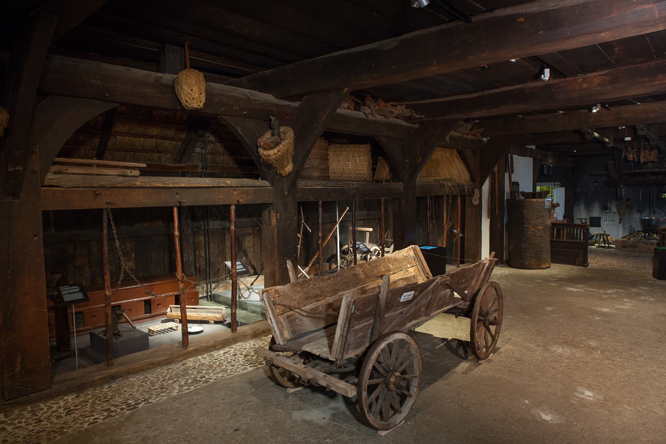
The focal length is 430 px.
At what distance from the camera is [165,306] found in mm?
5664

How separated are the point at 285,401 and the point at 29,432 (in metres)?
1.73

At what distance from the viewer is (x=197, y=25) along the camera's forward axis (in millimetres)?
3195

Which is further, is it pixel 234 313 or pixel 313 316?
pixel 234 313

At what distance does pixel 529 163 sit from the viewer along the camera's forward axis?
11.3m

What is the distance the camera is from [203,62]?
4.05 metres

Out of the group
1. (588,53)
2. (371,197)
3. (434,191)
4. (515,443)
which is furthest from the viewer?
(434,191)

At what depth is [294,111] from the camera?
4699 mm

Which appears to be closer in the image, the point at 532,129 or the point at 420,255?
the point at 420,255

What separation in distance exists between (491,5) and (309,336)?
2682 millimetres

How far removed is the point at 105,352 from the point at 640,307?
6.58 meters

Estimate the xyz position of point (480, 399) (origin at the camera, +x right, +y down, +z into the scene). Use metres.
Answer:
(1.14, 1.37, 3.31)

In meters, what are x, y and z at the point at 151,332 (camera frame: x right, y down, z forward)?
(-2.07, 1.26, 4.89)

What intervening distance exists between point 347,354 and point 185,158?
4386mm

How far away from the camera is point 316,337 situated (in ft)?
10.4

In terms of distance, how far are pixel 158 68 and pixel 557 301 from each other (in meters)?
5.88

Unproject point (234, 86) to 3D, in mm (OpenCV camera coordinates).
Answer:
(-972, -1338, 4250)

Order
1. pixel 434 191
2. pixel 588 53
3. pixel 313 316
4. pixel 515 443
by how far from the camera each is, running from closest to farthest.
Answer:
1. pixel 515 443
2. pixel 313 316
3. pixel 588 53
4. pixel 434 191

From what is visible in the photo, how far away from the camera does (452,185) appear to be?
26.6 ft

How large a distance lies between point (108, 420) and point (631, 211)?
17.1m

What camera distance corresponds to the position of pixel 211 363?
405 cm

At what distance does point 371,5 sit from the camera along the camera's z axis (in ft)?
9.50

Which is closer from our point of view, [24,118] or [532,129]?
[24,118]
